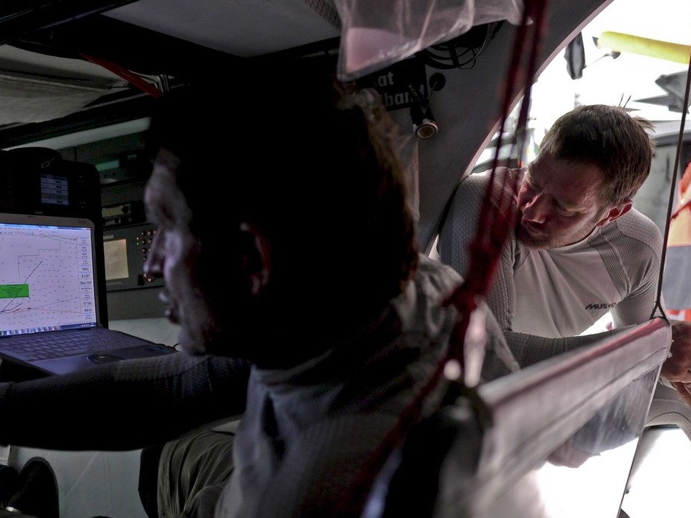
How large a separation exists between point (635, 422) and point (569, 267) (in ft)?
2.45

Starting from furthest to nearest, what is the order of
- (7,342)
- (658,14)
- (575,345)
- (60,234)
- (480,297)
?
(658,14)
(60,234)
(7,342)
(575,345)
(480,297)

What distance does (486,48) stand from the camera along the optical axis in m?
1.53

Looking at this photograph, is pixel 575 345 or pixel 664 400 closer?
pixel 575 345

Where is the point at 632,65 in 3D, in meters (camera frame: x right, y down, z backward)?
(1.24, -0.83, -2.64)

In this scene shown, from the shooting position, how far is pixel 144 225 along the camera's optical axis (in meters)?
2.07

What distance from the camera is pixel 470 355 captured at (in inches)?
15.9

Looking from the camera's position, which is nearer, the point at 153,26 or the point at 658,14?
the point at 153,26

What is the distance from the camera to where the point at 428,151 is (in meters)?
1.63

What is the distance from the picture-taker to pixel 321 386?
59cm

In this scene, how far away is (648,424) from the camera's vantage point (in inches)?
67.2

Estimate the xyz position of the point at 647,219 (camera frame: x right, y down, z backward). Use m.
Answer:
(0.83, -0.11, -1.69)

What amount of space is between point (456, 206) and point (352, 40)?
900 millimetres

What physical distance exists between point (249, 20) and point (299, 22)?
12 centimetres

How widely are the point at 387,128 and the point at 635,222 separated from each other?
3.95ft

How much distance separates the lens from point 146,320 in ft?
7.19

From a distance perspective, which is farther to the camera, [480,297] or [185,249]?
[185,249]

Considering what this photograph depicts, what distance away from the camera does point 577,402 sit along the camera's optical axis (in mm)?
497

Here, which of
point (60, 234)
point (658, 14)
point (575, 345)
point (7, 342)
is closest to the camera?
point (575, 345)

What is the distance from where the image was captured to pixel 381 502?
336mm

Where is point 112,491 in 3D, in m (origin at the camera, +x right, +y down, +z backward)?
(-0.76, 0.76, -2.02)

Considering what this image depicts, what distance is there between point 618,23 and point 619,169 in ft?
4.76

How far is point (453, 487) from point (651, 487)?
1.90 meters
